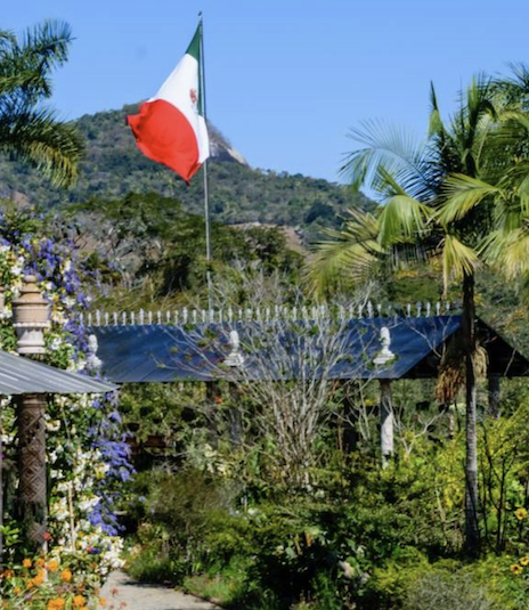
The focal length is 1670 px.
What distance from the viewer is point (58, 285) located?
2288 centimetres

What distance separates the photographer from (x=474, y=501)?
68.4ft

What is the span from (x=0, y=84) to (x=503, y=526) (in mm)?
14807

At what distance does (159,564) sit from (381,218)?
933 centimetres

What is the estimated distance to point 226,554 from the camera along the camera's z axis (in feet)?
87.9

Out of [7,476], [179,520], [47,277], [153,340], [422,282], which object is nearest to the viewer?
[7,476]

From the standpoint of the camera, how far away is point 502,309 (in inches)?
2093

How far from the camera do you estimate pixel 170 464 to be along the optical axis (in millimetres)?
31296

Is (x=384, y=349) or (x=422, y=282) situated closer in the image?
(x=384, y=349)

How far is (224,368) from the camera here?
93.7 feet

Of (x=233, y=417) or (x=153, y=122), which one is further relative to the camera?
(x=153, y=122)

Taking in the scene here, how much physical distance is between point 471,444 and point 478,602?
4209mm

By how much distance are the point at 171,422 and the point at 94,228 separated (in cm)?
3103

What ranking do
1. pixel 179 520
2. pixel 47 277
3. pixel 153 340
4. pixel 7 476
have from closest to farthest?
1. pixel 7 476
2. pixel 47 277
3. pixel 179 520
4. pixel 153 340

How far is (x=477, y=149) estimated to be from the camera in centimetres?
2170

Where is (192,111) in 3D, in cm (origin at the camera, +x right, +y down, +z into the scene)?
(-157, -419, 3629)

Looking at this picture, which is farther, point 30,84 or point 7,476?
point 30,84

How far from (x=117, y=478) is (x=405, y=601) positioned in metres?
6.81

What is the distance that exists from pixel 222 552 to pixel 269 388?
2.90 metres

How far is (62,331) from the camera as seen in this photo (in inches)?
817

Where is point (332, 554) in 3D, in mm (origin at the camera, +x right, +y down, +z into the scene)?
(885, 3252, 21631)

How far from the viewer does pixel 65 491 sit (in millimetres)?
19021

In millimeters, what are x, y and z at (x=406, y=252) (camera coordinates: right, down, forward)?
(1881, -693, 22227)
